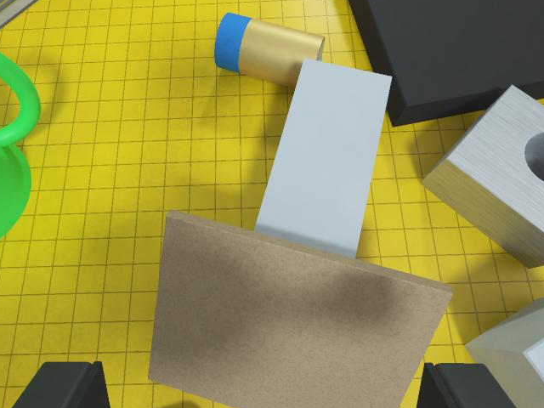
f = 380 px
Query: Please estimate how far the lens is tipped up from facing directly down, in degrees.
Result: 17
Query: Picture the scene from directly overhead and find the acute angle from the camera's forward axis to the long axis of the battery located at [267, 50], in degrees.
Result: 73
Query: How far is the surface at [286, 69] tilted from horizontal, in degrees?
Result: 62
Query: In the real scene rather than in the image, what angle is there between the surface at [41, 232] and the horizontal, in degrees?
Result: 0
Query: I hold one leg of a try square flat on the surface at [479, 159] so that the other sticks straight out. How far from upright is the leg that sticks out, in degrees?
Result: 0
